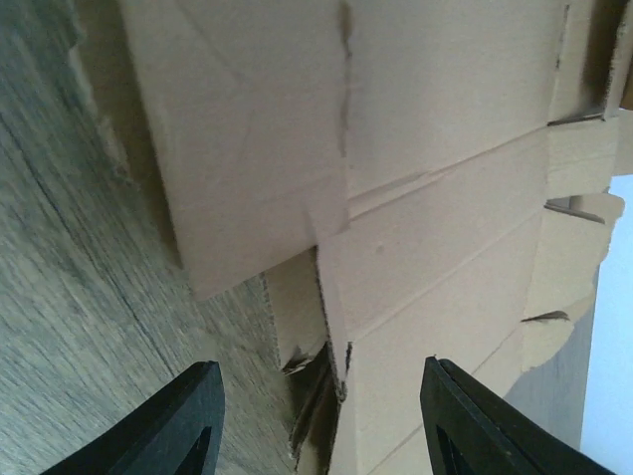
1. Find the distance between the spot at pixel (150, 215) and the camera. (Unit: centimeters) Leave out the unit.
11.5
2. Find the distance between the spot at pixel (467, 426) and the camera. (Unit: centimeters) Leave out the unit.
6.7
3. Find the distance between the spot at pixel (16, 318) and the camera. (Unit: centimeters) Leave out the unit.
10.1
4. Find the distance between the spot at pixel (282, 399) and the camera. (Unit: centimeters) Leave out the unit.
16.9
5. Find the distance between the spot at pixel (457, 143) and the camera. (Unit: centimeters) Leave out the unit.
16.1
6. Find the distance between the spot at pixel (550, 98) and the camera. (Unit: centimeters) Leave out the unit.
21.8
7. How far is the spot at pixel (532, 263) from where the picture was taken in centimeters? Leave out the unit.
25.7
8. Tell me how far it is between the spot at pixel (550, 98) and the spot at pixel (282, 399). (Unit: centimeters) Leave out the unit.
21.6
